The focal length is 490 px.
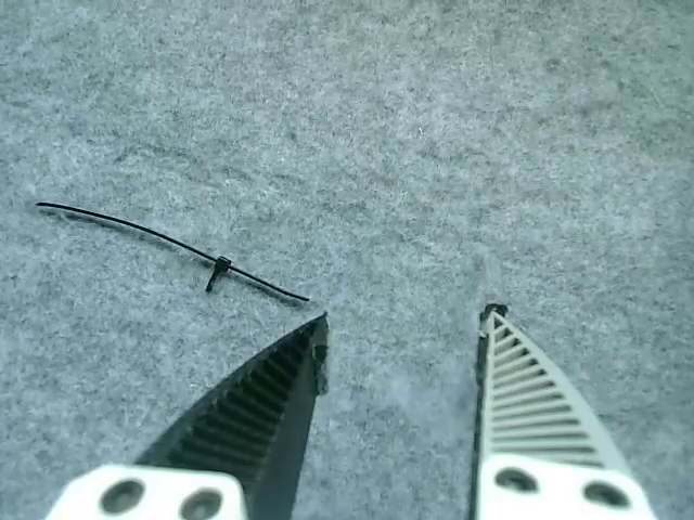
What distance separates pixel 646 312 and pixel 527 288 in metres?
0.043

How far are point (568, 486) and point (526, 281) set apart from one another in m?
0.116

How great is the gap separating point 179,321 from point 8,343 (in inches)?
2.44

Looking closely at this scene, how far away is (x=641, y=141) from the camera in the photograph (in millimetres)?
194

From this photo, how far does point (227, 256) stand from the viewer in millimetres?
184

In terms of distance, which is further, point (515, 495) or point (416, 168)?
point (416, 168)

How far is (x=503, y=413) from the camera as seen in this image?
0.094m

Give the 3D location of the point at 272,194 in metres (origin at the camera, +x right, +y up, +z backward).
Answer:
(-0.029, 0.025, -0.190)

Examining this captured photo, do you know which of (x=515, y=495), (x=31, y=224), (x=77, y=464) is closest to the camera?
(x=515, y=495)

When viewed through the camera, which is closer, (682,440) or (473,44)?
(682,440)

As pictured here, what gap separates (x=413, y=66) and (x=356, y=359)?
121 millimetres

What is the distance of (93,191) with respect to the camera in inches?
7.52

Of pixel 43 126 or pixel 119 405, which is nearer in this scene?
pixel 119 405

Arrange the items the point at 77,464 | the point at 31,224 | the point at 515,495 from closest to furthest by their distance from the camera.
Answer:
the point at 515,495 < the point at 77,464 < the point at 31,224

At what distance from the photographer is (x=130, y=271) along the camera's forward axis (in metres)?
0.183

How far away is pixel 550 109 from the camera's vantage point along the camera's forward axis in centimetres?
19.8

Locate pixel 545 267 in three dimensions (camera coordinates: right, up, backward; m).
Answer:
(0.074, -0.003, -0.182)

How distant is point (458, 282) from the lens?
18.1cm

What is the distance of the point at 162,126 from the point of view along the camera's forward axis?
19.7 cm

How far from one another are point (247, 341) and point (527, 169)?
0.411 ft

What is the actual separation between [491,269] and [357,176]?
0.204ft

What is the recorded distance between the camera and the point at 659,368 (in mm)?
174

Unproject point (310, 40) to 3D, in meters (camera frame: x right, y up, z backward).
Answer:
(-0.015, 0.092, -0.206)
